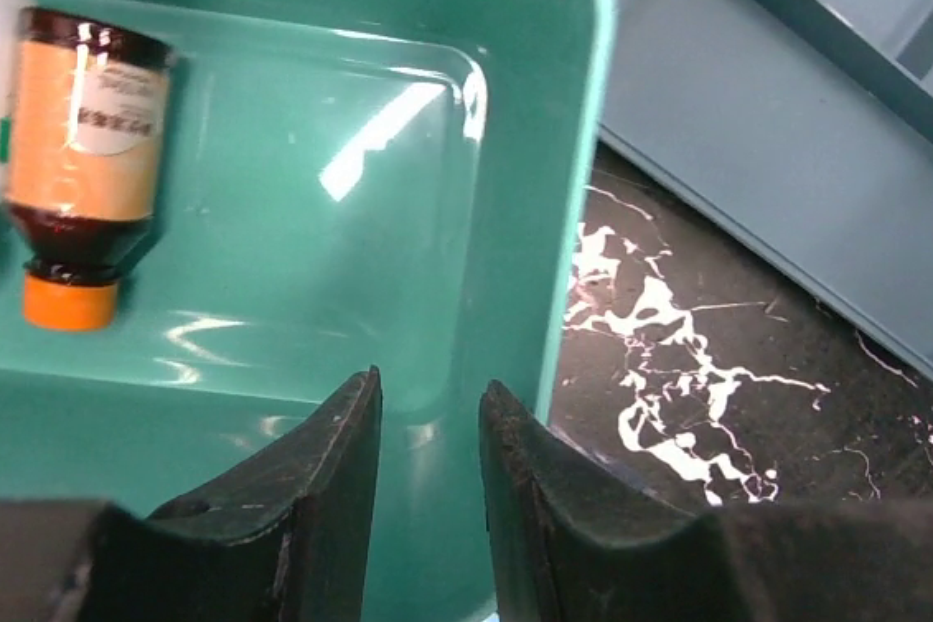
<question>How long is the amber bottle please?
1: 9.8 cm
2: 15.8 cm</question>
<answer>1</answer>
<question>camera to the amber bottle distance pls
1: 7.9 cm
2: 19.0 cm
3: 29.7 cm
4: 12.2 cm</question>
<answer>2</answer>
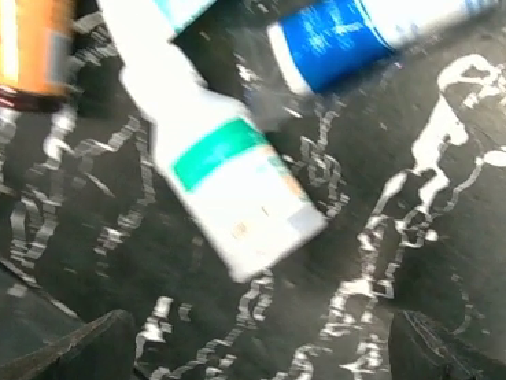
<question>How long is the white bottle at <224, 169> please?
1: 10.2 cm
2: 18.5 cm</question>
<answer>1</answer>
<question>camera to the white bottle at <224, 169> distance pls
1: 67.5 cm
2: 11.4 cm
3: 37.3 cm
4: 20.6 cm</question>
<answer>4</answer>
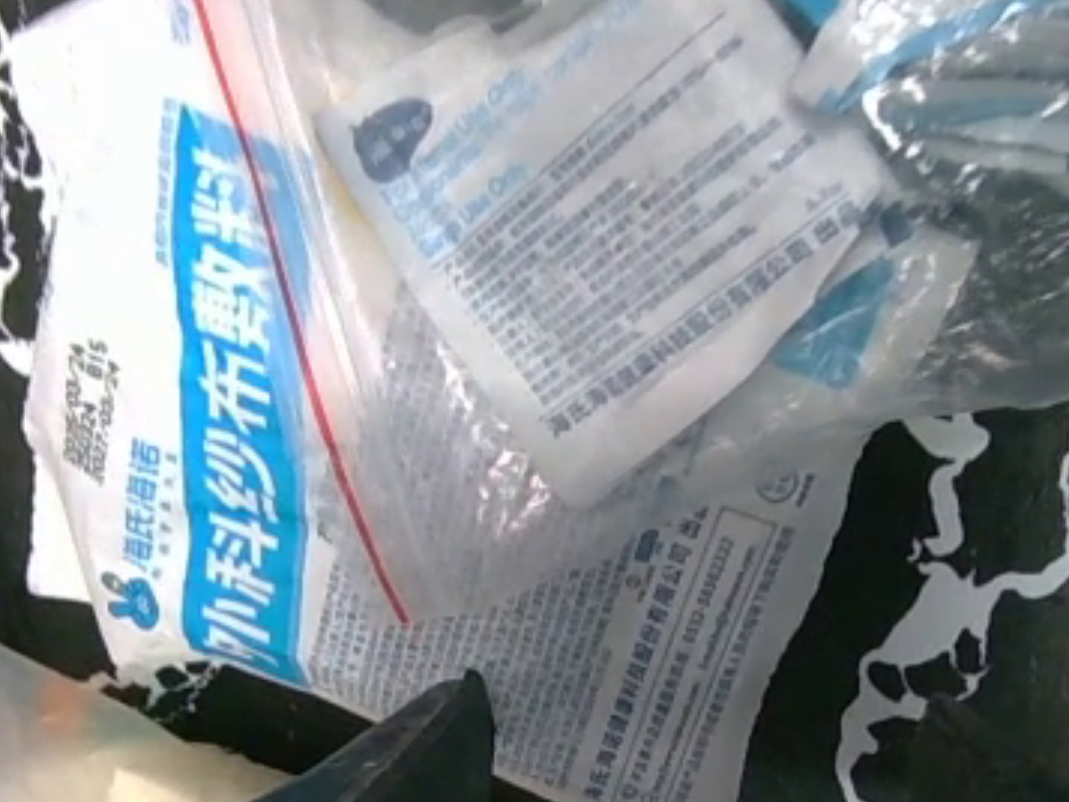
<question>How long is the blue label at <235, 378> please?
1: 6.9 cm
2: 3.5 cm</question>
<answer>1</answer>
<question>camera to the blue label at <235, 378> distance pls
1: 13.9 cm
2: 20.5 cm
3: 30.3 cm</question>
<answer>1</answer>
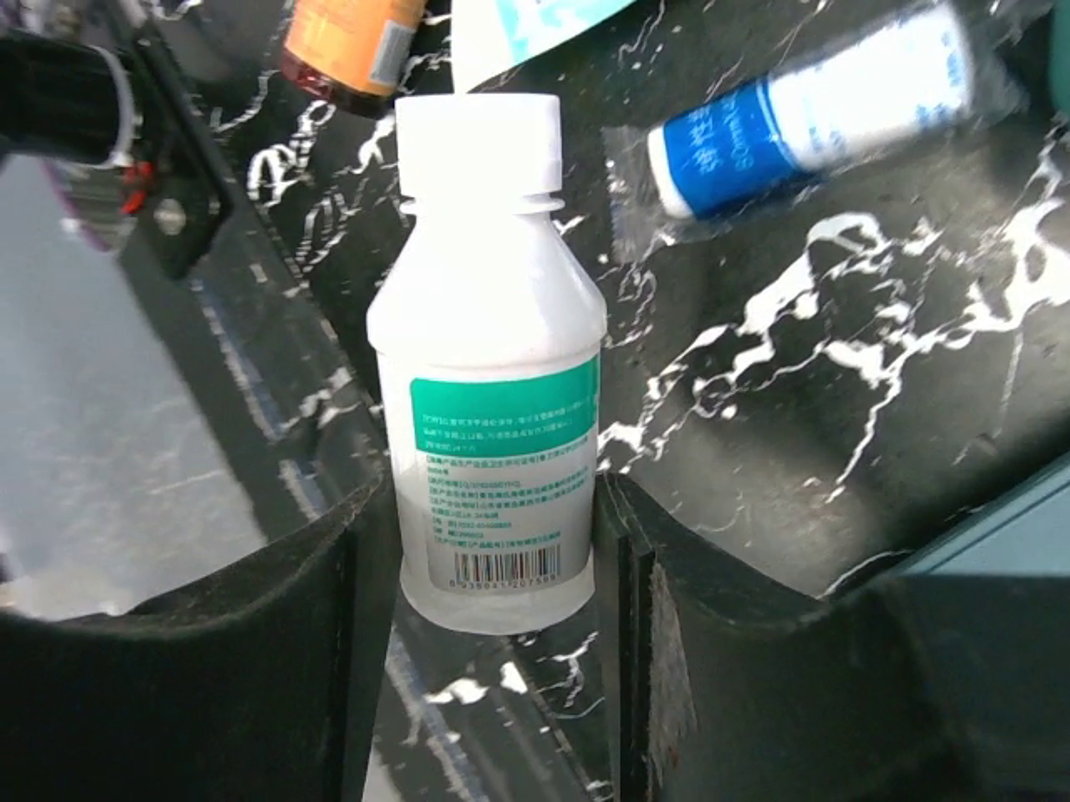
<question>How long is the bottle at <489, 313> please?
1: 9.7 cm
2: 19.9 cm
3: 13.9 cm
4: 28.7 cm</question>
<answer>1</answer>
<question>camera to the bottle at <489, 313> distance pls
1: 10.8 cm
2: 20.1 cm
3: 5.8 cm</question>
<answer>1</answer>
